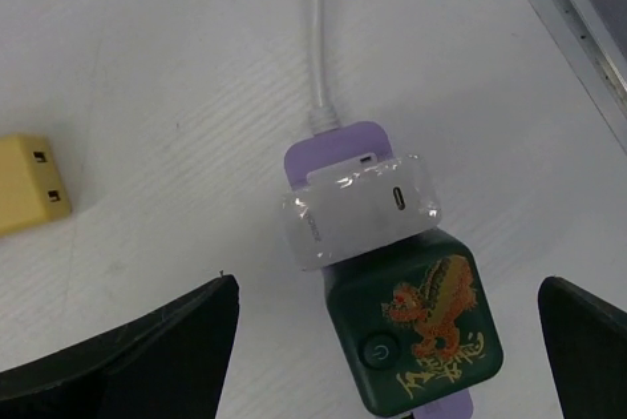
the yellow plug lateral offset = left: 16 cm
gripper advance to level with the yellow plug = 7 cm
the purple socket located at x=449, y=413 horizontal side vs hand = right
